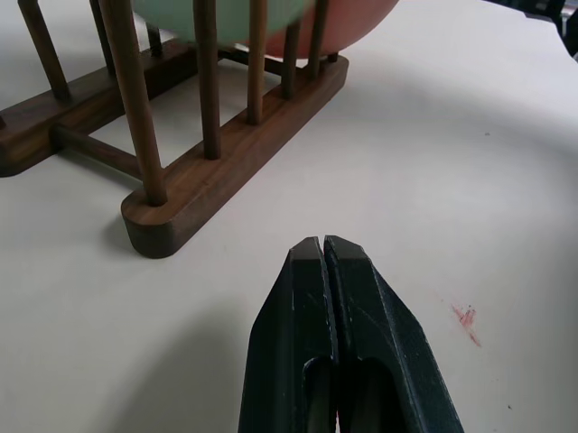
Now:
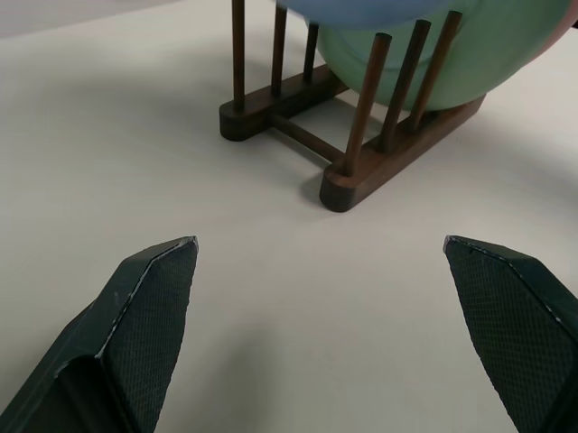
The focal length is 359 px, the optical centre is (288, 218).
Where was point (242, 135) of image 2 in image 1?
[13, 166]
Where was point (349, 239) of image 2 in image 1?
[174, 299]
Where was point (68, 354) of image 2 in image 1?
on the gripper
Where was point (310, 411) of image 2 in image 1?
out of view
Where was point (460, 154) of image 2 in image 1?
[326, 138]
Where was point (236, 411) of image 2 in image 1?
out of view
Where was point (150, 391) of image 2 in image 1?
on the gripper
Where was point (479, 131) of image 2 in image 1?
[346, 105]
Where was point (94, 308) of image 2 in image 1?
on the gripper
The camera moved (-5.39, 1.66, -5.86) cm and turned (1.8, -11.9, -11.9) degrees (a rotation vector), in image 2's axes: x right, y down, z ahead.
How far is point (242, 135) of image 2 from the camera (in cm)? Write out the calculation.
Same point in image 1: (13, 166)
Lens distortion: small
Without the rotation = (13, 166) rotated by (-1.8, 11.9, 11.9) degrees = (130, 141)
Parallax in x = 130 - 242 = -112 px
Pixels from centre = 130 - 288 = -158 px
Depth = (focal length * move right - pixels from centre * move ahead) / parallax = (359 * (-5.39) - (-158) * (-5.86)) / (-112) = (-1935.01 - 925.88) / (-112) = -2860.89 / (-112) = 25.5 cm
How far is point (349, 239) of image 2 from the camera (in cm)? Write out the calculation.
Same point in image 1: (174, 299)
Lens distortion: small
Without the rotation = (174, 299) rotated by (-1.8, 11.9, 11.9) degrees = (237, 290)
Parallax in x = 237 - 349 = -112 px
Pixels from centre = 237 - 288 = -51 px
Depth = (focal length * move right - pixels from centre * move ahead) / parallax = (359 * (-5.39) - (-51) * (-5.86)) / (-112) = (-1935.01 - 298.86) / (-112) = -2233.87 / (-112) = 19.9 cm
